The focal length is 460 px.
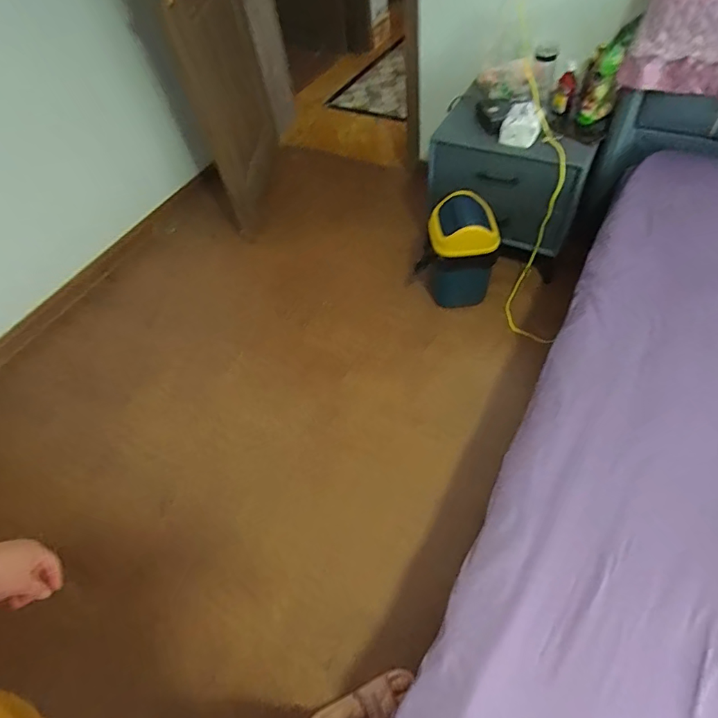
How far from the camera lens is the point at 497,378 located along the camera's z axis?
1484 mm

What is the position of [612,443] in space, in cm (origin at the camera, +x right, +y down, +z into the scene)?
(47.1, 15.8, 85.0)

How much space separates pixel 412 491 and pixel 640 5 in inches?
59.58

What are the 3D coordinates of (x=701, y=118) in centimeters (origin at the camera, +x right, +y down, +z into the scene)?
(95.6, -67.0, 127.7)

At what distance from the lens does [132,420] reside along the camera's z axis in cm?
159.8

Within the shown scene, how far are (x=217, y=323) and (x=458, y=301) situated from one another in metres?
0.920

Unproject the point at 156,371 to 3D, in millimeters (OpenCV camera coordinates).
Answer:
(-746, 45, 1684)

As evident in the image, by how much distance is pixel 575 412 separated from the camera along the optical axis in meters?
0.883

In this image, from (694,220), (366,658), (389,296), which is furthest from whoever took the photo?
(389,296)

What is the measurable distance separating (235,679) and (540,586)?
30.87 inches

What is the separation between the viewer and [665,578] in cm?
72.3

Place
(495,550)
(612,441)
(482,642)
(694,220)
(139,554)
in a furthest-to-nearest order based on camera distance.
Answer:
(139,554)
(694,220)
(612,441)
(495,550)
(482,642)

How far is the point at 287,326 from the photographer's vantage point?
1667mm

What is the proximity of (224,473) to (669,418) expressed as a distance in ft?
3.866

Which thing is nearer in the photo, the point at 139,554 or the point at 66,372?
the point at 139,554

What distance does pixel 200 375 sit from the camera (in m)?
1.620

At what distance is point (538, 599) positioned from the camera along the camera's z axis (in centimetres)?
72.6

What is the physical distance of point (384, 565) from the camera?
1.222 meters

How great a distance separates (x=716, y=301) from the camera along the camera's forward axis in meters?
1.046

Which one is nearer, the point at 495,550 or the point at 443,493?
the point at 495,550

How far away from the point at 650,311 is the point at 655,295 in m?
0.064

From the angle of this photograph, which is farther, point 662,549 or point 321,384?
point 321,384

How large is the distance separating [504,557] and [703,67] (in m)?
1.359
